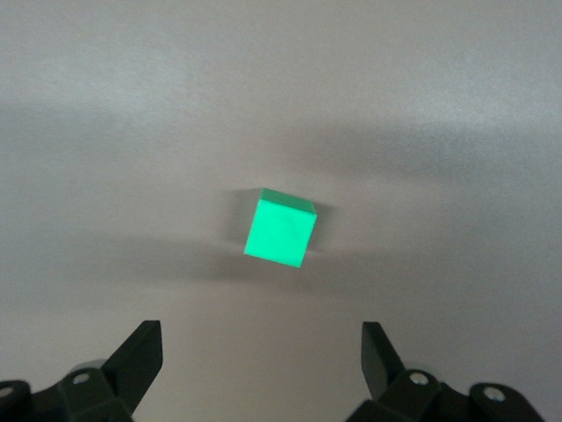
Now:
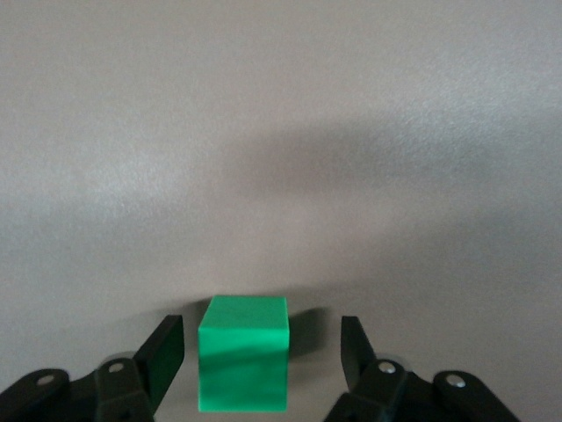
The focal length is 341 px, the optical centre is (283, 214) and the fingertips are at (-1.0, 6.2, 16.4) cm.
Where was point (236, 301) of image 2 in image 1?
[279, 194]
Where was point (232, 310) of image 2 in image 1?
[278, 198]
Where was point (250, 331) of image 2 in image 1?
[290, 209]
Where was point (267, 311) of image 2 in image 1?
[300, 203]
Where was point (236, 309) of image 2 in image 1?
[280, 197]
